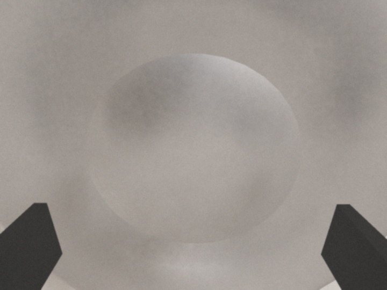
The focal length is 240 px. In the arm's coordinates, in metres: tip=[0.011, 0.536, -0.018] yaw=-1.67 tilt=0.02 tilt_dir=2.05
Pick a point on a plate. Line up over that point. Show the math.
Plate: at (193, 135)
Spot straight below the gripper: (194, 161)
Gap right in the image ≈ 0.000 m
Gap up in the image ≈ 0.015 m
Image right, in the arm's axes = (cos(yaw), sin(yaw)) = (cos(-1.67), sin(-1.67)) = (-0.099, -0.995)
Image up, in the arm's axes = (-sin(yaw), cos(yaw)) = (0.995, -0.099)
Move = gap right × image right + gap up × image up = 0.000 × (-0.099, -0.995) + 0.015 × (0.995, -0.099) = (0.015, -0.001) m
New position = tip + move = (0.011, 0.536) + (0.015, -0.001) = (0.026, 0.535) m
Distance to move = √(0.015² + (-0.001)²) = 0.015 m
Lined up before moving (within 0.02 m)? 0.015 < 0.02, so yes
